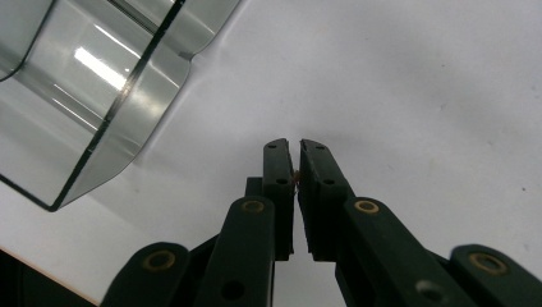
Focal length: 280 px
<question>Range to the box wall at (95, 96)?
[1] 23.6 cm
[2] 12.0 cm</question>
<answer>[2]</answer>
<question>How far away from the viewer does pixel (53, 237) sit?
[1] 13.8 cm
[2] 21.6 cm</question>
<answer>[1]</answer>
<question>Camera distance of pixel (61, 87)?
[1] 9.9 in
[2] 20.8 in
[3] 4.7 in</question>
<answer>[3]</answer>
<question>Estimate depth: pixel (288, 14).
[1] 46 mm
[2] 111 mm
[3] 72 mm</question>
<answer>[2]</answer>
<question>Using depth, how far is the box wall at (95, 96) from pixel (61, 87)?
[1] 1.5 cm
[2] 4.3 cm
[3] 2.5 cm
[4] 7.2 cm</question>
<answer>[1]</answer>
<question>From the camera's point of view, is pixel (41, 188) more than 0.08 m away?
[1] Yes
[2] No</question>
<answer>[1]</answer>
